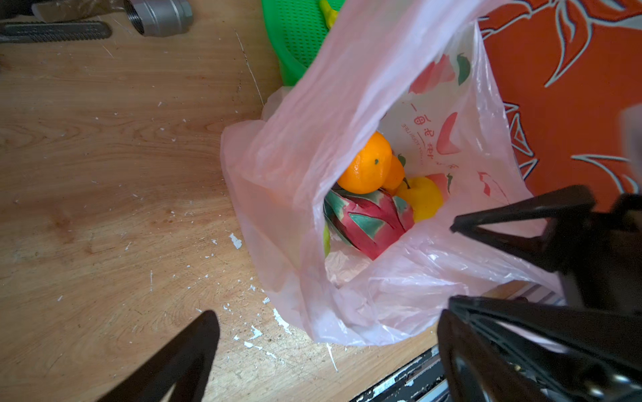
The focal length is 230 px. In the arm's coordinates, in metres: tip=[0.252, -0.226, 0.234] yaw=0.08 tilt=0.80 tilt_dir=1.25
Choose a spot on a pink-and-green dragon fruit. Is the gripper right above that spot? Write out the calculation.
Pink-and-green dragon fruit: pixel (371, 219)
Spot straight below the gripper: (263, 278)
Offset right in the picture ≈ 0.116 m
Offset up in the picture ≈ 0.066 m
Picture right, in the arm's axes = (cos(yaw), sin(yaw)) = (cos(0.08), sin(0.08)) = (0.997, 0.080)
Picture up, in the arm's axes = (-sin(yaw), cos(yaw)) = (-0.080, 0.997)
Move = offset right × picture right + offset up × picture up = 0.116 × (0.997, 0.080) + 0.066 × (-0.080, 0.997) = (0.110, 0.075) m
New position = tip + move = (0.252, -0.226) + (0.110, 0.075) = (0.362, -0.151) m
Distance to move = √(0.110² + 0.075²) = 0.133 m
Lined up (within 0.02 m)? 0.133 ≥ 0.02, so no
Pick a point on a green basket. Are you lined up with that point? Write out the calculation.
Green basket: pixel (295, 22)
Spot straight below the gripper: (263, 278)
Offset right in the picture ≈ 0.027 m
Offset up in the picture ≈ 0.387 m
Picture right, in the arm's axes = (cos(yaw), sin(yaw)) = (cos(0.08), sin(0.08)) = (0.997, 0.080)
Picture up, in the arm's axes = (-sin(yaw), cos(yaw)) = (-0.080, 0.997)
Move = offset right × picture right + offset up × picture up = 0.027 × (0.997, 0.080) + 0.387 × (-0.080, 0.997) = (-0.004, 0.388) m
New position = tip + move = (0.252, -0.226) + (-0.004, 0.388) = (0.248, 0.162) m
Distance to move = √((-0.004)² + 0.388²) = 0.388 m
Lined up (within 0.02 m)? 0.388 ≥ 0.02, so no
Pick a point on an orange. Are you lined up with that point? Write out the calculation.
Orange: pixel (364, 176)
Spot straight below the gripper: (263, 278)
Offset right in the picture ≈ 0.096 m
Offset up in the picture ≈ 0.109 m
Picture right, in the arm's axes = (cos(yaw), sin(yaw)) = (cos(0.08), sin(0.08)) = (0.997, 0.080)
Picture up, in the arm's axes = (-sin(yaw), cos(yaw)) = (-0.080, 0.997)
Move = offset right × picture right + offset up × picture up = 0.096 × (0.997, 0.080) + 0.109 × (-0.080, 0.997) = (0.087, 0.116) m
New position = tip + move = (0.252, -0.226) + (0.087, 0.116) = (0.339, -0.110) m
Distance to move = √(0.087² + 0.116²) = 0.145 m
Lined up (within 0.02 m)? 0.145 ≥ 0.02, so no
